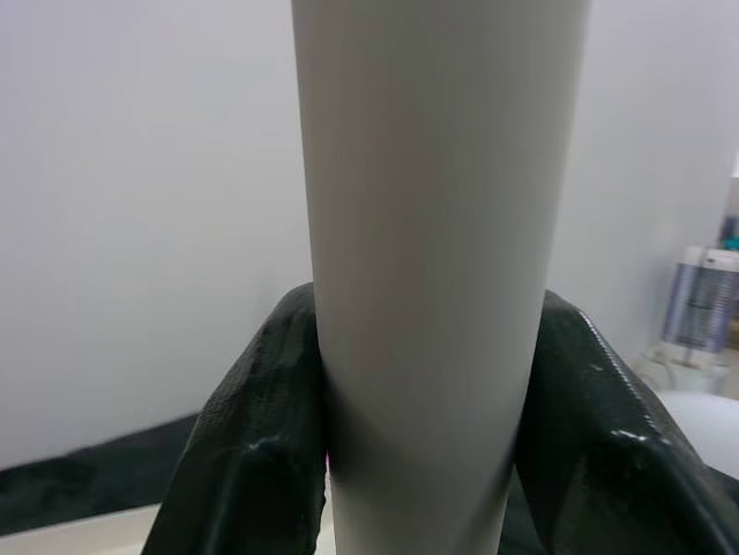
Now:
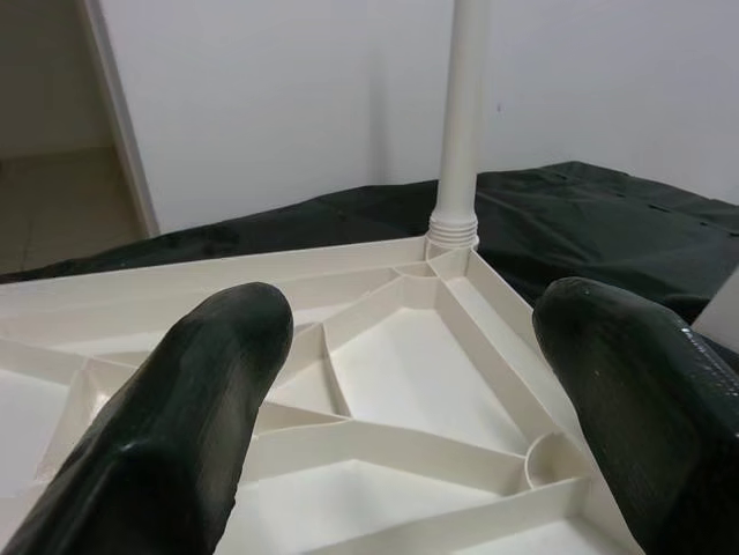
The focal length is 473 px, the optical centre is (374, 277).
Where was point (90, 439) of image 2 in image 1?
on the gripper
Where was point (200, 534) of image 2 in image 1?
on the gripper
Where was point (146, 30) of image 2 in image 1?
[16, 295]
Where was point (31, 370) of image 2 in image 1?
out of view
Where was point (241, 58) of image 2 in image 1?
[123, 317]
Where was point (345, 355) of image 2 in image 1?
out of view
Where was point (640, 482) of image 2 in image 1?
on the gripper
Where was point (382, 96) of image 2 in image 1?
hidden
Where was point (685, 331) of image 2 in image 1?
on the gripper
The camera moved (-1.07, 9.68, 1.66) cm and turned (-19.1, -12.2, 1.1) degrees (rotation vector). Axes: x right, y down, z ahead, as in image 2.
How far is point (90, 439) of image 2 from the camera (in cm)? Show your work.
Match in image 1: it moves with the camera, so can't triangulate
Depth: about 5.8 cm
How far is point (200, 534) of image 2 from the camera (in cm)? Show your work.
Match in image 1: it moves with the camera, so can't triangulate
Depth: about 6.5 cm
